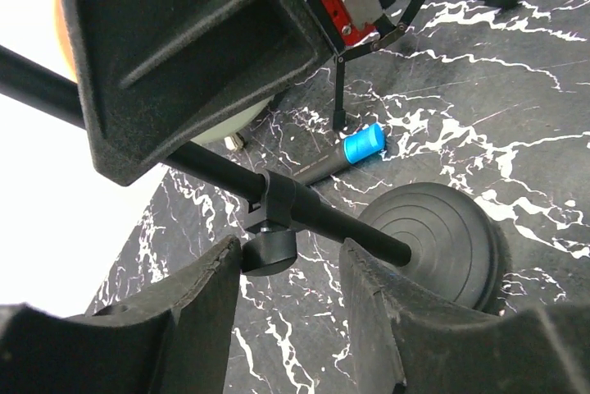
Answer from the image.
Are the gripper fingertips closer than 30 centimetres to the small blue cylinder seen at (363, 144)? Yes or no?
yes
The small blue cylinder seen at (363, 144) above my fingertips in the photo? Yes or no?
yes
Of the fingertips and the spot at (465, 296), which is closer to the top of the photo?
the fingertips
